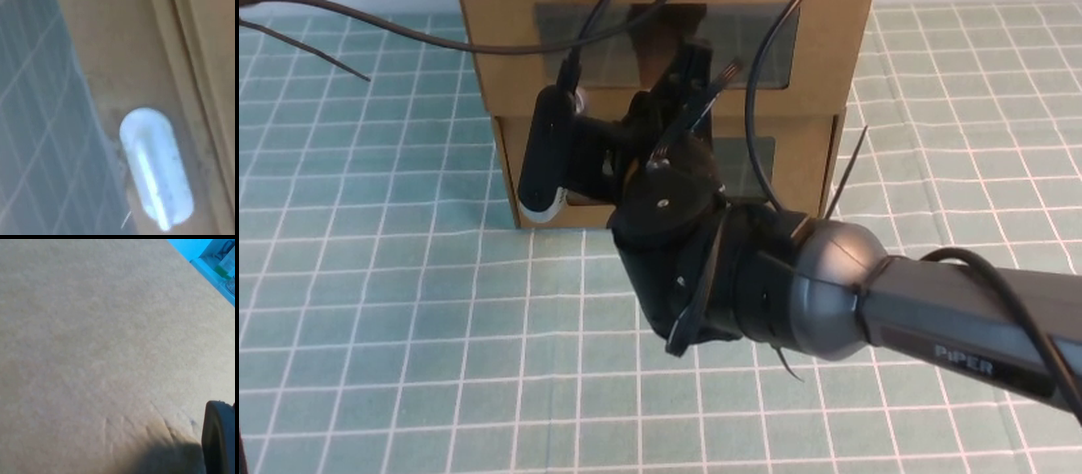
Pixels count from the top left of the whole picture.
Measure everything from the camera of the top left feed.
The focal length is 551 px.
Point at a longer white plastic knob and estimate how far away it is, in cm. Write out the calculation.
Location: (154, 169)
Edges: (132, 176), (182, 160)
Apparent span = √((182 - 132)² + (176 - 160)²) = 52 px
True span ≈ 1.6 cm
Distance from the camera = focal length × true span / apparent span = 551 × 1.6 / 52 = 17.0 cm
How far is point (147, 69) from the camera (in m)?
0.156
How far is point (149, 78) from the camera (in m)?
0.157
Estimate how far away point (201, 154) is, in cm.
16.1
